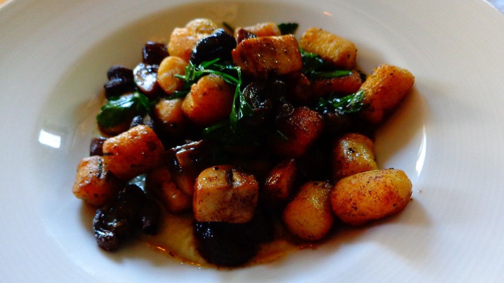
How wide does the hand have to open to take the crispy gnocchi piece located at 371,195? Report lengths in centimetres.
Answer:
1.9 cm
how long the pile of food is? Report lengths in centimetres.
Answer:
15.3 cm
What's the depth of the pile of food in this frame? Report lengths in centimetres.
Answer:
22.9 cm
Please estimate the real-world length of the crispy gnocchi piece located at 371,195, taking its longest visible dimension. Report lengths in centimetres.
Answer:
3.3 cm
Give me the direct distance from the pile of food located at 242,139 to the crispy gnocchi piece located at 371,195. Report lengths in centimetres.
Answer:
6.2 cm
